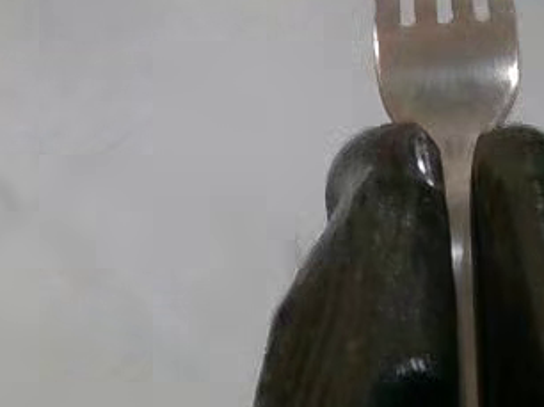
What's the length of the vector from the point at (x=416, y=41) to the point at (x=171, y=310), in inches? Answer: Estimated: 3.4 in.
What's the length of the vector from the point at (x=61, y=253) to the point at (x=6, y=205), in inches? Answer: Estimated: 1.3 in.
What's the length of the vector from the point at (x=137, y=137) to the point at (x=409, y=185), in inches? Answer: Estimated: 6.4 in.
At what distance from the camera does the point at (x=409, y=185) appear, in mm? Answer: Approximately 77 mm.
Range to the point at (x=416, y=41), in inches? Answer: It's about 4.5 in away.
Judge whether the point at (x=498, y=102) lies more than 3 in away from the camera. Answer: yes
